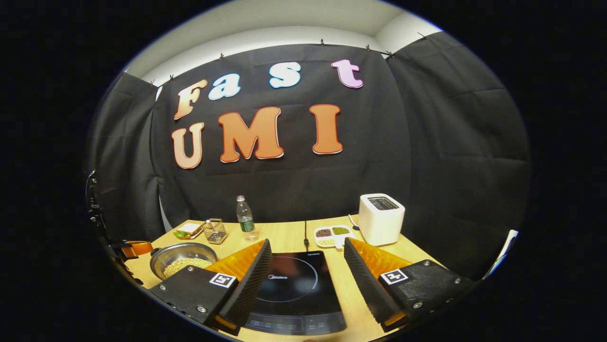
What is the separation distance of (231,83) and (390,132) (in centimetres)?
104.4

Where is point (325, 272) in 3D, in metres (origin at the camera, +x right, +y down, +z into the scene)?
(0.055, 0.281, 0.311)

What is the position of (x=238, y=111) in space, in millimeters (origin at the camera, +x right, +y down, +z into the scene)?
(-377, -413, 745)

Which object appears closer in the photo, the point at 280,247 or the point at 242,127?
the point at 280,247

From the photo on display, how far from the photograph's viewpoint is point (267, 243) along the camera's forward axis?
5.26 inches

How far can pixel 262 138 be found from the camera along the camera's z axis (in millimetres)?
770

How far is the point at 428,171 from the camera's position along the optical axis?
684 mm

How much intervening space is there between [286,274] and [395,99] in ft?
3.754

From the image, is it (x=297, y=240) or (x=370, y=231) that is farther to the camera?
(x=297, y=240)

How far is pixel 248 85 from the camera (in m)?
0.726

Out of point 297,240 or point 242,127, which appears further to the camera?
point 242,127

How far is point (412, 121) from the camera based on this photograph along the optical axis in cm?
73.9

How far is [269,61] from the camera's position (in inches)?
28.05

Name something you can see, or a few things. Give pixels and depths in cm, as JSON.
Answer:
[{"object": "cooktop", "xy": [297, 289], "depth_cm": 25.2}]

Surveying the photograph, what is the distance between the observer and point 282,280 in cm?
29.2

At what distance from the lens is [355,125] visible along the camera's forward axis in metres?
0.766

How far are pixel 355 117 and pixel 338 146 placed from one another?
0.224 meters

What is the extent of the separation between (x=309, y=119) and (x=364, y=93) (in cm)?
40.2
